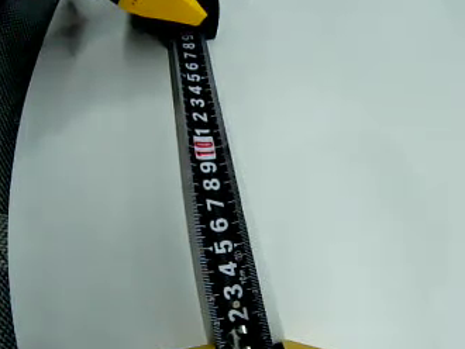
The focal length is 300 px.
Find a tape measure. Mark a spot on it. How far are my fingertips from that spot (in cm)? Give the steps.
Where the fingertips would meet: pixel (257, 332), depth ≈ 12.5 cm
Tape measure: pixel (219, 232), depth ≈ 12.5 cm
Ahead = object depth - fingertip depth = 12.5 - 12.5 = 0.0 cm
Right of the fingertips ≈ -1.6 cm
Down from the fingertips ≈ -4.6 cm
Distance = √(ahead² + right² + down²) = √(0.0² + (-1.6)² + (-4.6)²) = 4.9 cm
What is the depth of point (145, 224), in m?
0.145
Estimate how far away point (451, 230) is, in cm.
14.4
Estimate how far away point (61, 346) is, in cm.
12.3
